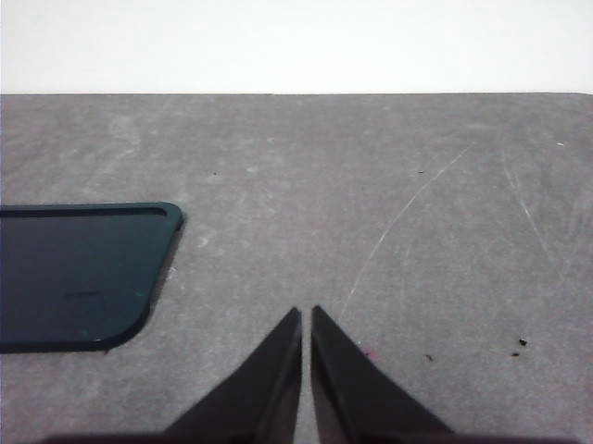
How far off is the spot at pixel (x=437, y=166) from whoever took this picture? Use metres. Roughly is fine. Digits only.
0.46

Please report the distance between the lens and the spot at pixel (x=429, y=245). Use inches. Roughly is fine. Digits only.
14

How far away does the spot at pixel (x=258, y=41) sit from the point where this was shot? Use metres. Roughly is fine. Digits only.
0.63

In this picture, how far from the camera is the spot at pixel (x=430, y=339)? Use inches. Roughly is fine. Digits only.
10

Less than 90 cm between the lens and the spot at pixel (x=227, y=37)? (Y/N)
Y

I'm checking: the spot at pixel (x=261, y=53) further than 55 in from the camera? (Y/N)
N

